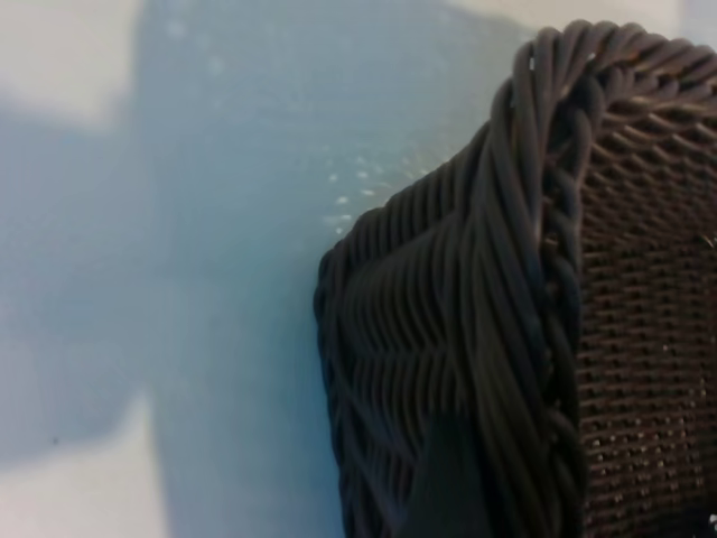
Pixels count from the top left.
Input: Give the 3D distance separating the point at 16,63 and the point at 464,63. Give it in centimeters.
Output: 16.5 cm or so.
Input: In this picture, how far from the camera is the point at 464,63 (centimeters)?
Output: Maybe 24.8 cm.
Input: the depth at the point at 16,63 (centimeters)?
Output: Its depth is about 16.8 cm.
